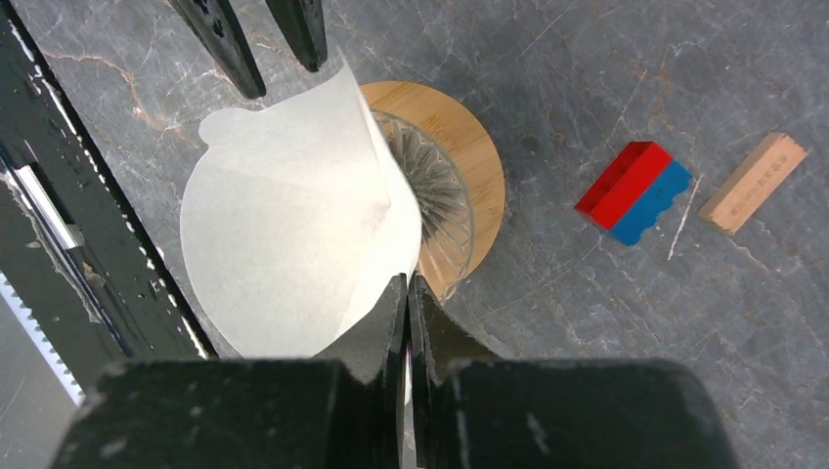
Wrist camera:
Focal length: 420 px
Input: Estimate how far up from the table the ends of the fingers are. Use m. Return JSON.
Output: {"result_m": 0.178}
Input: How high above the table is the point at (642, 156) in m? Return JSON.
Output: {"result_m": 0.031}
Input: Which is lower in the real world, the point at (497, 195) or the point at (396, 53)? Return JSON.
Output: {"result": "point at (396, 53)"}
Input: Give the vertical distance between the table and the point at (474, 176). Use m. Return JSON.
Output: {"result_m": 0.095}
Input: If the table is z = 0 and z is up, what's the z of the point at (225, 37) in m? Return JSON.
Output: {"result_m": 0.231}
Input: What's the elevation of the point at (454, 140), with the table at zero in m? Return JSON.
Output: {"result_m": 0.095}
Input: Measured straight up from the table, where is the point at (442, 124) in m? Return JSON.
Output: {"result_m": 0.095}
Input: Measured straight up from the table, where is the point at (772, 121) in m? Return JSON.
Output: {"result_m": 0.000}
